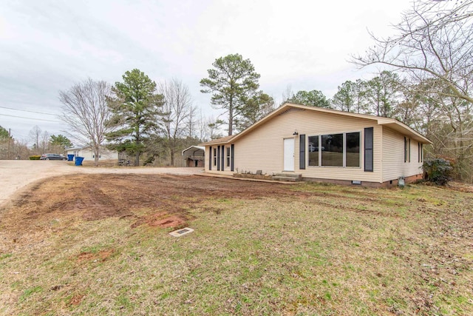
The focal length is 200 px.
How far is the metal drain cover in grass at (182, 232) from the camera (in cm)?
307.0
